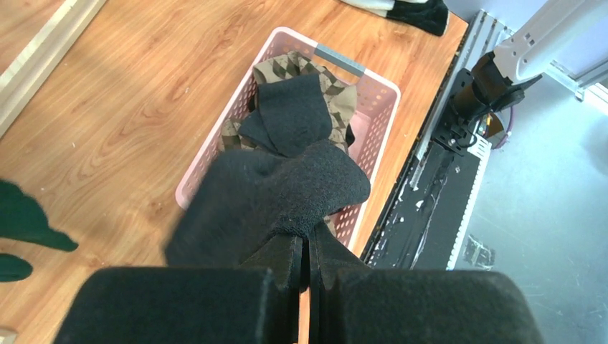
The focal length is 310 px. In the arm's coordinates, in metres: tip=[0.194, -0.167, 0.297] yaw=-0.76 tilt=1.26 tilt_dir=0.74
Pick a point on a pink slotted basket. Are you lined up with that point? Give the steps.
Pink slotted basket: pixel (378, 93)
Spot straight below the gripper: (308, 213)
Error right in the image ~ 0.157 m
Error up in the image ~ 0.258 m
Image right, in the arm's axes = (cos(yaw), sin(yaw)) = (cos(-0.76), sin(-0.76)) = (0.725, -0.689)
Image up, in the arm's axes = (-sin(yaw), cos(yaw)) = (0.689, 0.725)
Move = error right * image right + error up * image up = 0.157 * (0.725, -0.689) + 0.258 * (0.689, 0.725) = (0.292, 0.079) m
Goal = tip + move = (0.194, -0.167) + (0.292, 0.079) = (0.486, -0.088) m
Length of the move = sqrt(0.292**2 + 0.079**2) = 0.302 m
Lined up (within 0.02 m)? 0.302 >= 0.02, so no
